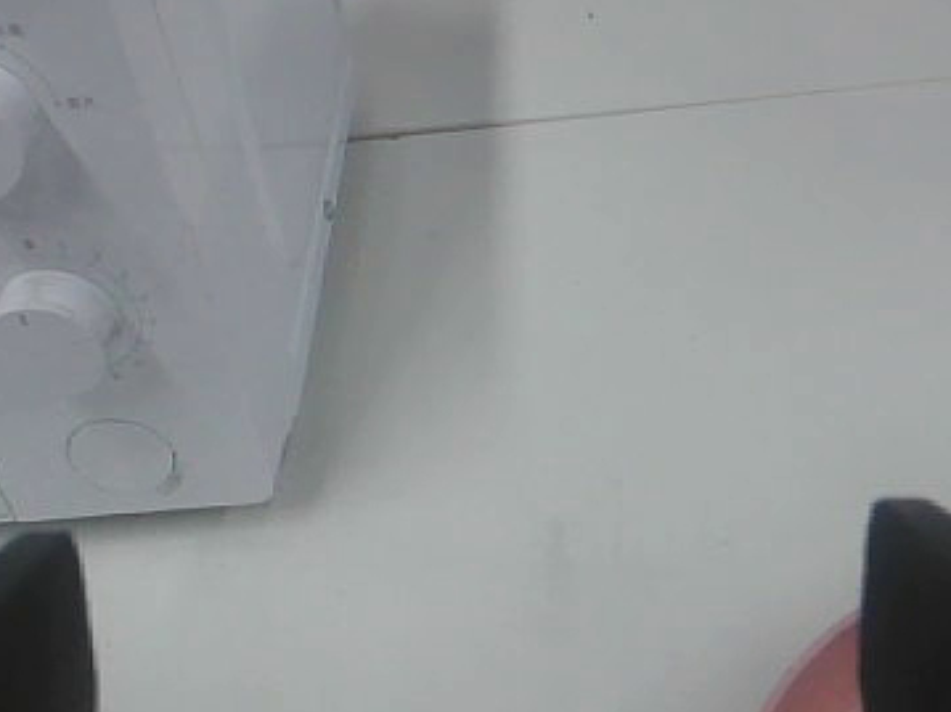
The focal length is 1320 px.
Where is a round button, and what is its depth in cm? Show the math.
Position in the image: (120, 456)
Edges: (66, 450), (174, 463)
Size in the image = √((174 − 66)² + (463 − 450)²) = 109 px
True size ≈ 3.6 cm
Depth = focal length × true size / size in the image = 1320 × 3.6 / 109 = 43.6 cm
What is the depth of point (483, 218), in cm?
58.6
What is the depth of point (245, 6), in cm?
46.8
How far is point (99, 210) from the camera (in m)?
0.380
